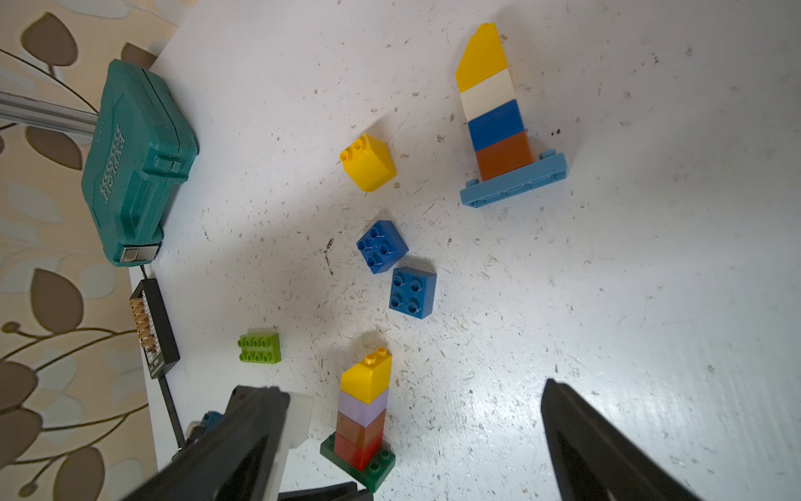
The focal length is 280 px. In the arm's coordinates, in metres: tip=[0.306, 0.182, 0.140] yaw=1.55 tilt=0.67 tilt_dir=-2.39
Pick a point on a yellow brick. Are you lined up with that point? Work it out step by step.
Yellow brick: at (368, 163)
Where the gripper would land if lowered straight down: (494, 316)
Error right in the image ≈ -0.096 m
Error up in the image ≈ 0.114 m
Image right, in the arm's axes = (cos(yaw), sin(yaw)) = (cos(1.55), sin(1.55)) = (0.021, 1.000)
Image up, in the arm's axes = (-sin(yaw), cos(yaw)) = (-1.000, 0.021)
Move = error right * image right + error up * image up = -0.096 * (0.021, 1.000) + 0.114 * (-1.000, 0.021) = (-0.116, -0.094) m
Goal = tip + move = (0.306, 0.182) + (-0.116, -0.094) = (0.190, 0.088) m
Distance to move = sqrt((-0.116)^2 + (-0.094)^2) = 0.149 m
Lined up (within 0.02 m)? 0.149 >= 0.02, so no
